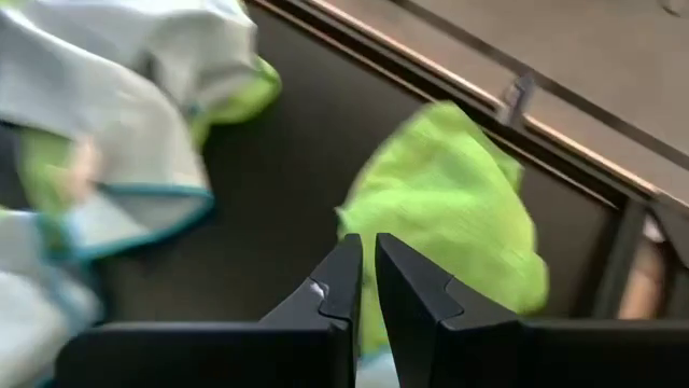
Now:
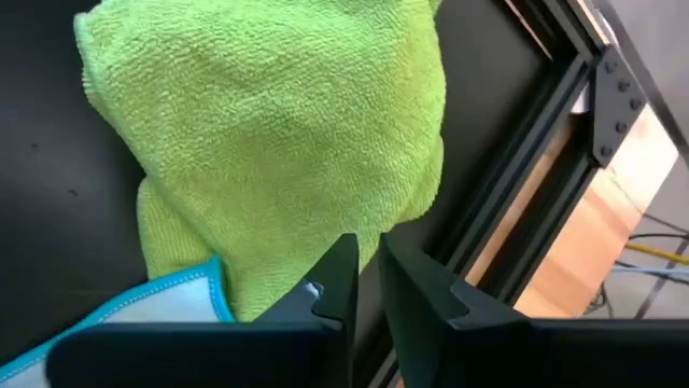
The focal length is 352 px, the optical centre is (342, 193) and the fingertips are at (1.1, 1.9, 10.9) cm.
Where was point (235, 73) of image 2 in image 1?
[419, 223]
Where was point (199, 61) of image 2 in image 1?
[401, 220]
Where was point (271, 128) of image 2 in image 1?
[440, 247]
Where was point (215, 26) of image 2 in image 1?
[407, 204]
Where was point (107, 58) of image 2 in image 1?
[358, 223]
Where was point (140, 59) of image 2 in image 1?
[373, 222]
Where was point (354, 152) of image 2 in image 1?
[485, 256]
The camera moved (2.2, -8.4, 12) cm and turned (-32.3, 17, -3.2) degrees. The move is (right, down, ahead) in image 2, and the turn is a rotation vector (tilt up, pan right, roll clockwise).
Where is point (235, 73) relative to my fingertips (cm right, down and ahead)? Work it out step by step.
Same point in image 1: (419, 223)
Lens distortion: small
With the camera's turn undone = (419, 223) rotated by (32.3, -17, 3.2) degrees = (317, 12)
Disparity in x = 317 - 235 = 82 px
Pixels from centre = 317 - 342 = -25 px
Depth = (focal length · move right - pixels from centre · move ahead) / disparity = (352 · 2.2 - (-25) · 12) / 82 = (774.4 - (-300)) / 82 = 1074.4 / 82 = 13.1 cm
Right of the camera = (x - centre x) · depth / focal length = (235 - 342) · 13.1 / 352 = -4.0 cm
Down from the camera = (y - centre y) · depth / focal length = (73 - 193) · 13.1 / 352 = -4.5 cm
Offset = (right, down, depth) - fingertips = (-4.0, -4.5, 13.1) - (1.1, 1.9, 10.9) = (-5.1, -6.4, 2.2) cm
Between the fingers? no
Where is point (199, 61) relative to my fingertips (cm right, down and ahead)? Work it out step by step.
Same point in image 1: (401, 220)
Lens distortion: small
With the camera's turn undone = (401, 220) rotated by (32.3, -17, 3.2) degrees = (298, 6)
Disparity in x = 298 - 199 = 99 px
Pixels from centre = 298 - 342 = -44 px
Depth = (focal length · move right - pixels from centre · move ahead) / disparity = (352 · 2.2 - (-44) · 12) / 99 = (774.4 - (-528)) / 99 = 1302.4 / 99 = 13.2 cm
Right of the camera = (x - centre x) · depth / focal length = (199 - 342) · 13.2 / 352 = -5.4 cm
Down from the camera = (y - centre y) · depth / focal length = (61 - 193) · 13.2 / 352 = -4.9 cm
Offset = (right, down, depth) - fingertips = (-5.4, -4.9, 13.2) - (1.1, 1.9, 10.9) = (-6.5, -6.8, 2.3) cm
Between the fingers? no
